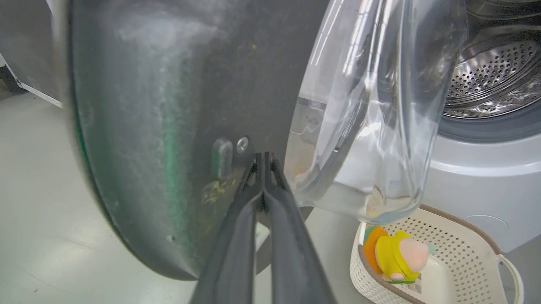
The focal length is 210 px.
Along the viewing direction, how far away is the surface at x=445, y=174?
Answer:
18.8 in
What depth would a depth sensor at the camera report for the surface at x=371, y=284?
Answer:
15.7 in
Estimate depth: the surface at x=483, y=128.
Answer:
16.4 in
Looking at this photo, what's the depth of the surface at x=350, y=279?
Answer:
20.1 in
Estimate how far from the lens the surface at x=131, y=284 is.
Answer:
19.9 in
